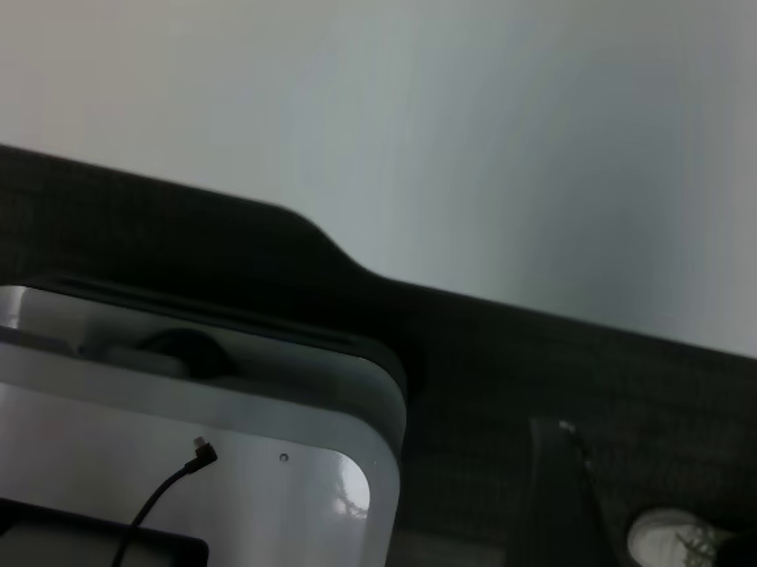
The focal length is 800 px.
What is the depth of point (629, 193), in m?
0.395
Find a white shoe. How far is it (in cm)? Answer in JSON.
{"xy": [666, 537], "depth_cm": 143.7}
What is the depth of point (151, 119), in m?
0.391
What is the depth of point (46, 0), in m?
0.380
